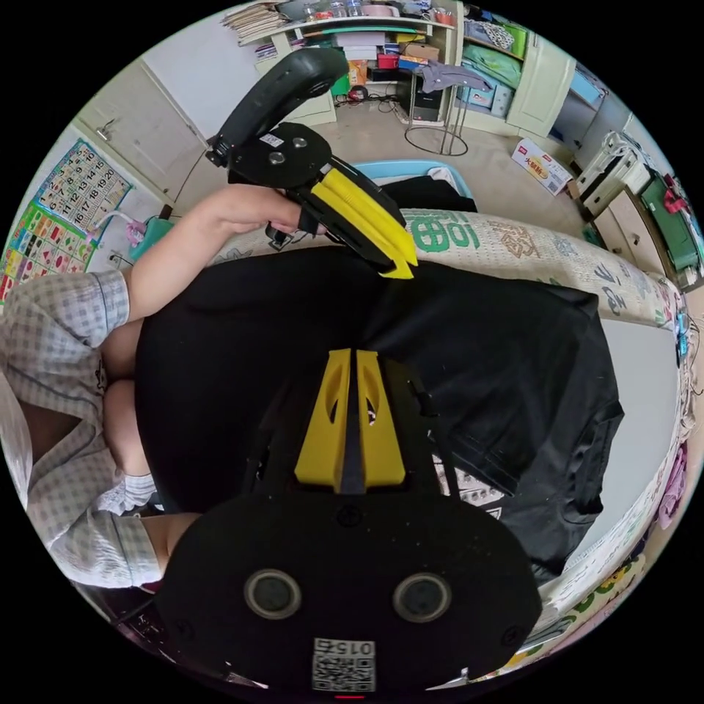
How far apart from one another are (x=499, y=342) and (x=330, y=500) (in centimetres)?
17.9

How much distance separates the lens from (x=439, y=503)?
1.78 inches

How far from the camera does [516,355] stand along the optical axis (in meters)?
0.150

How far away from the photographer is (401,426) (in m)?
0.074

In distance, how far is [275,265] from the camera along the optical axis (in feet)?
0.613

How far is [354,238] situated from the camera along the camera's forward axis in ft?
0.423

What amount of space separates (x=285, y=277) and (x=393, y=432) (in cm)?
17.2

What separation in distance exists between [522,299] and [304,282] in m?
0.215

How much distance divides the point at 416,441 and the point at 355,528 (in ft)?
0.123

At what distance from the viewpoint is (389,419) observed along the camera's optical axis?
77 millimetres

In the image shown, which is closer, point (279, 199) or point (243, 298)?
point (279, 199)

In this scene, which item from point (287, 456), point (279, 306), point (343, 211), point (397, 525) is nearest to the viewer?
point (397, 525)

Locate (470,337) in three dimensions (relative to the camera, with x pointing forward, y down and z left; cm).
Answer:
(15.6, -1.7, -9.9)

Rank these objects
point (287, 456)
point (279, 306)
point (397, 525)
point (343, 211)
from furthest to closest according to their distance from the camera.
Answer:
point (279, 306) > point (343, 211) > point (287, 456) > point (397, 525)

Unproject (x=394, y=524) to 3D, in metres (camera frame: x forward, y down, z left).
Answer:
(0.041, 0.042, -0.011)

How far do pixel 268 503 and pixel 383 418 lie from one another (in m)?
0.050

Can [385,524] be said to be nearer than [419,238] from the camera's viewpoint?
Yes

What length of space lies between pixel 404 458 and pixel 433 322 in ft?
0.411

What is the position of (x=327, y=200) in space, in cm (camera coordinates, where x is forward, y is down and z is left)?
(11.3, -10.4, 1.7)

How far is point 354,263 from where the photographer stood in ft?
0.595

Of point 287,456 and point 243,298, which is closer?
point 287,456

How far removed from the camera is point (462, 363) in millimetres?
152

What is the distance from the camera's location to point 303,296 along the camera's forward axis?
7.05 inches
